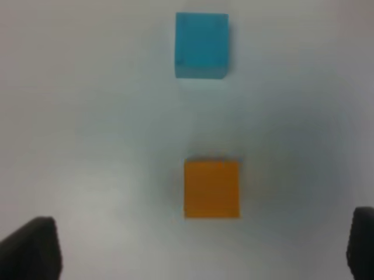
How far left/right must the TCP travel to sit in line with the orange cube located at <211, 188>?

Right by 1.8 centimeters

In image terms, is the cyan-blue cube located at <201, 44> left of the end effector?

No

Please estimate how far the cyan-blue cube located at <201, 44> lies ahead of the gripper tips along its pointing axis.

Roughly 16.3 centimeters

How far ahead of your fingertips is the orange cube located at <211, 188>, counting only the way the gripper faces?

Roughly 11.8 centimeters

